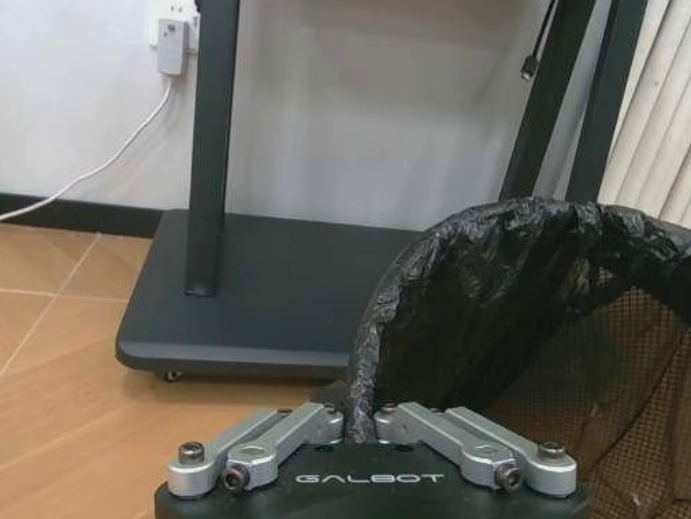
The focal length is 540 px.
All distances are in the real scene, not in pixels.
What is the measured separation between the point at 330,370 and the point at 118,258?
1.694 feet

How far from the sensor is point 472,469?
0.427ft

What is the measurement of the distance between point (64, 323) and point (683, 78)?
1.01 m

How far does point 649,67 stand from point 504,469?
3.031 ft

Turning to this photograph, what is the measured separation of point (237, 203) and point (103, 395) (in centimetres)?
47.8

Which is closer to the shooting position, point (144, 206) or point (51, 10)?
point (51, 10)

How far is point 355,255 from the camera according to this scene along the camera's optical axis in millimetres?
923

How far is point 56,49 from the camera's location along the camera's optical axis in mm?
887

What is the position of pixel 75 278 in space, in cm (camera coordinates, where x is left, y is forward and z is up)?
(44.9, 87.6, -3.2)

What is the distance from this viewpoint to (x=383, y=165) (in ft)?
3.39

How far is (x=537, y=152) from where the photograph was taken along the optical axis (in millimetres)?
933

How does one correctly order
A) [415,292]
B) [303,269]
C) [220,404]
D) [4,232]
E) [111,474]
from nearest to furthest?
[415,292], [111,474], [220,404], [303,269], [4,232]

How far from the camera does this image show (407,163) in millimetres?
1037

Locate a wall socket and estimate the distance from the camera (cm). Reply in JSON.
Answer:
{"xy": [177, 3], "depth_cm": 87.0}

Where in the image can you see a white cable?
(97,170)

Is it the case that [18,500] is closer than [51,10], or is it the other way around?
[18,500]

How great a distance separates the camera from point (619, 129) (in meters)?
0.90

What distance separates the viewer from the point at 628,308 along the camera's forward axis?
0.26m

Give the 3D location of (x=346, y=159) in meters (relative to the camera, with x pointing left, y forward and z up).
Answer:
(-0.001, 1.020, 0.188)
